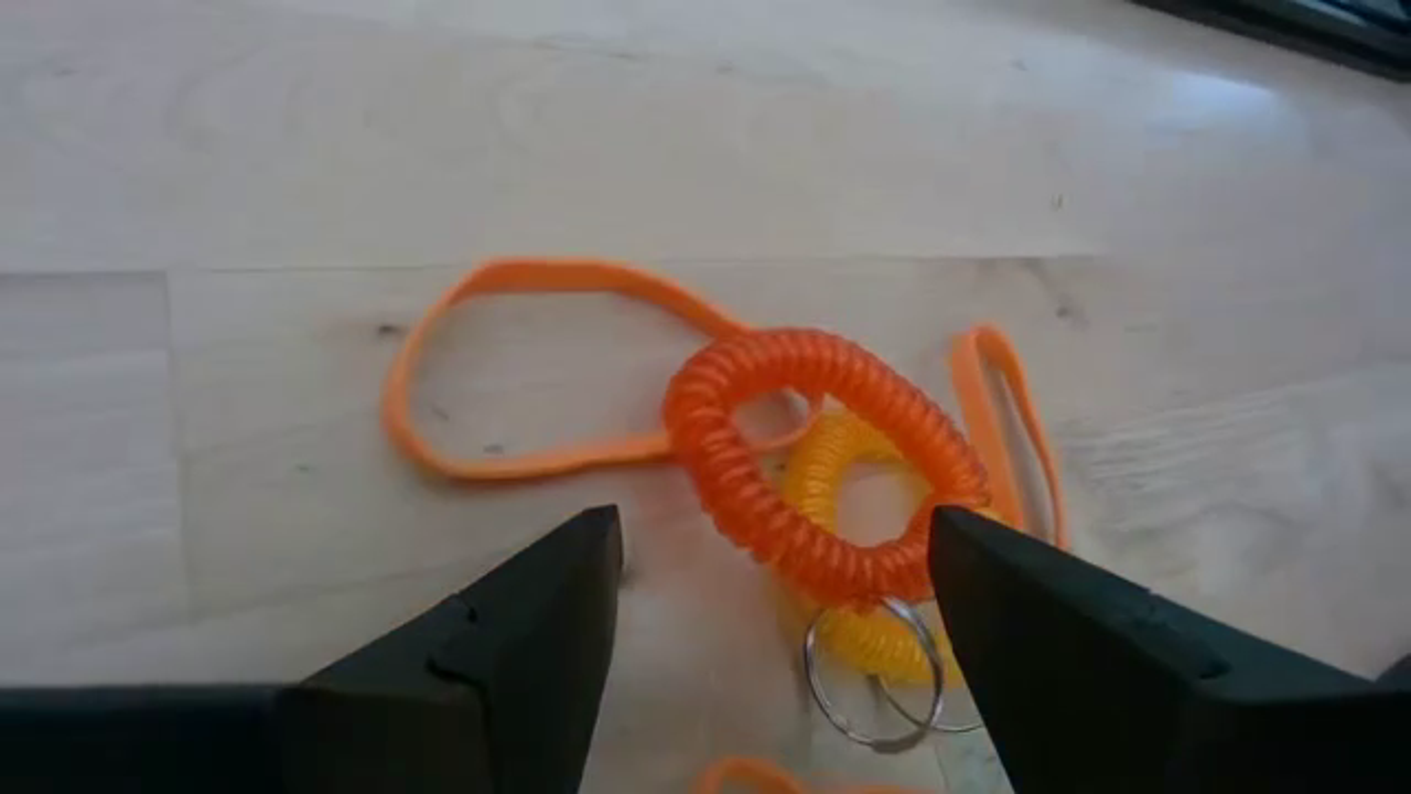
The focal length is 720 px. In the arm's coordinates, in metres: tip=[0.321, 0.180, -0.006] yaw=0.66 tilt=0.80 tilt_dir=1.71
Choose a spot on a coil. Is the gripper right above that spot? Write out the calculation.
Coil: pixel (821, 462)
Where the gripper would land: (764, 531)
Offset right in the image: about 0.016 m
Offset up in the image: about 0.014 m
Image right, in the arm's axes = (cos(yaw), sin(yaw)) = (cos(0.66), sin(0.66)) = (0.790, 0.613)
Image up, in the arm's axes = (-sin(yaw), cos(yaw)) = (-0.613, 0.790)
Move = offset right * image right + offset up * image up = 0.016 * (0.790, 0.613) + 0.014 * (-0.613, 0.790) = (0.004, 0.021) m
Target = tip + move = (0.321, 0.180) + (0.004, 0.021) = (0.325, 0.201) m
Length of the move = sqrt(0.004^2 + 0.021^2) = 0.021 m
Lined up (within 0.02 m)? 0.021 >= 0.02, so no
